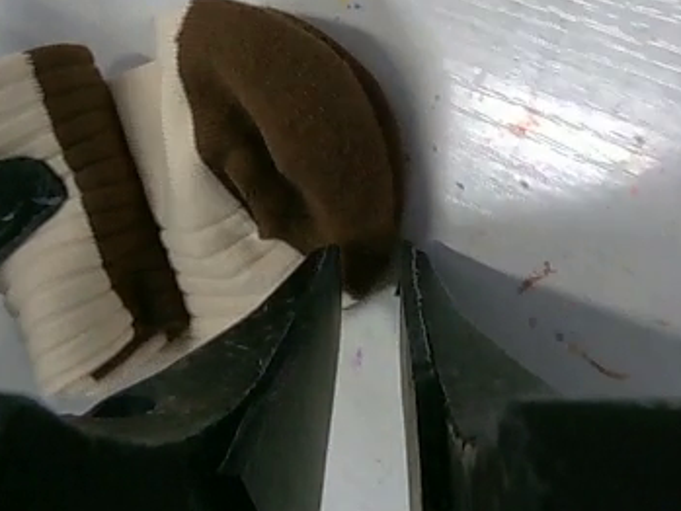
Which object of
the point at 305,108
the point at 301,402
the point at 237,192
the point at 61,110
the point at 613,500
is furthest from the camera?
the point at 61,110

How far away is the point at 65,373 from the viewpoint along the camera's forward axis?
190mm

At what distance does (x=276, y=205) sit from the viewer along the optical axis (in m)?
0.158

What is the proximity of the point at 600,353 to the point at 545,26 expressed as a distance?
2.18 inches

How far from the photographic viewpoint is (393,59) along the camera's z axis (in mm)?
143

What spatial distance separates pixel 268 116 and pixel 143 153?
0.058 m

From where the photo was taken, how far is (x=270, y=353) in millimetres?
95

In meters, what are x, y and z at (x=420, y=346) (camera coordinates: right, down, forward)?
(0.010, 0.011, 0.098)

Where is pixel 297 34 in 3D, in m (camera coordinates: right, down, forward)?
(-0.008, -0.041, 0.141)

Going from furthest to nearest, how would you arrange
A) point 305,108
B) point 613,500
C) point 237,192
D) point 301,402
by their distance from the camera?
point 237,192
point 305,108
point 301,402
point 613,500

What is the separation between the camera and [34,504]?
4.2 centimetres

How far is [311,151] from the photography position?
142 millimetres

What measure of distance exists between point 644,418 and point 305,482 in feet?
0.295

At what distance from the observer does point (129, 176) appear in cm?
19.2

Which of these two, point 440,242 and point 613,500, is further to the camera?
point 440,242

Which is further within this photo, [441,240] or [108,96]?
[108,96]

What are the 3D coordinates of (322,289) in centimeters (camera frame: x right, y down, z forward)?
(-0.3, 0.6, 13.3)

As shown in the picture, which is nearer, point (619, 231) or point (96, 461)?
point (96, 461)

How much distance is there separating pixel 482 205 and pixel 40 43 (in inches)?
6.49

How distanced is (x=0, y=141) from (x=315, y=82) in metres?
0.088

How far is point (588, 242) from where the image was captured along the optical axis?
12.4cm

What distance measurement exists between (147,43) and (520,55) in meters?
0.111

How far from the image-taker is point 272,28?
140mm
